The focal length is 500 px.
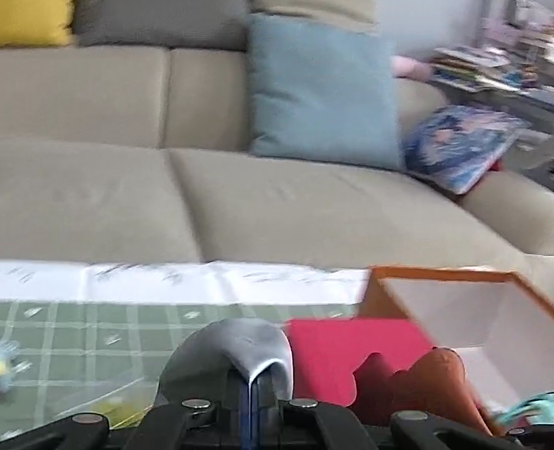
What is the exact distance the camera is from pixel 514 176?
1.301 m

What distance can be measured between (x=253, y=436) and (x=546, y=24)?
2.052 m

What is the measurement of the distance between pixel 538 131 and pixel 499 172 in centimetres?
35.6

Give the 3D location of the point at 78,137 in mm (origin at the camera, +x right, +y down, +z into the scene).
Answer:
(-492, -224, 1178)

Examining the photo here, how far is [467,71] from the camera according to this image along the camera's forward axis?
1.522 meters

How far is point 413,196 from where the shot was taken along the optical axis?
115.1 cm

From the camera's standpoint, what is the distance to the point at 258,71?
126.7 centimetres

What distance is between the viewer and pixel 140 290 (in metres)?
0.590

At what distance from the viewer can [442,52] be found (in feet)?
5.328

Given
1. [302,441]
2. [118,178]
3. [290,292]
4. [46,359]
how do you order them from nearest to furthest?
[302,441] < [46,359] < [290,292] < [118,178]

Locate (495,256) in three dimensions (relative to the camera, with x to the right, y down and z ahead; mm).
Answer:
(442, 59, 949)

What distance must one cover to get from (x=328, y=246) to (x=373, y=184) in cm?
36.4

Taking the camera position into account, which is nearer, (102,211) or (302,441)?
(302,441)

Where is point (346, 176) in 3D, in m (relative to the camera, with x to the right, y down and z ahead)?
(0.158, -0.110, 1.136)

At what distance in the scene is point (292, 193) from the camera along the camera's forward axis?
0.978 metres

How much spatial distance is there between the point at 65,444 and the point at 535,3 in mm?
2108

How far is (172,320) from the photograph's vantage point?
54.5 centimetres

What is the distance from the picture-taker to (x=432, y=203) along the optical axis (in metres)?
1.144

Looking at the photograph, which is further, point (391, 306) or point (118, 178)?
point (118, 178)

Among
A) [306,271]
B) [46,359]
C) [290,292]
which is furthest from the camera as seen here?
[306,271]

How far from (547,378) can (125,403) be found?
0.442 m

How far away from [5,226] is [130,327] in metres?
0.310

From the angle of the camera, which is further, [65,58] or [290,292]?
[65,58]
